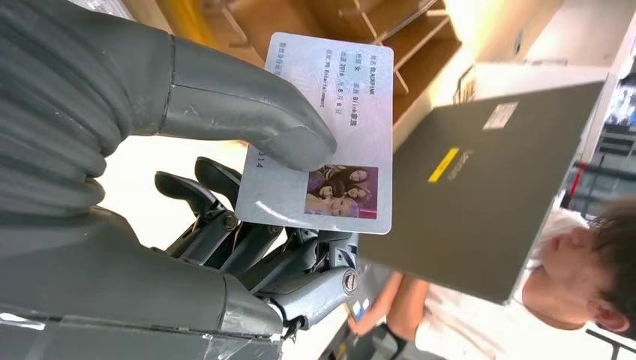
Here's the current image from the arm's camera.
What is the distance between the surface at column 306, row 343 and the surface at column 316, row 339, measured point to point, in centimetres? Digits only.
1.9
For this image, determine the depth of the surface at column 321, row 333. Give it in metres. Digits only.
0.544
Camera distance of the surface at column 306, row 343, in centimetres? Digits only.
53.1
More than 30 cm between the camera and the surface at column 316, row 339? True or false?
true
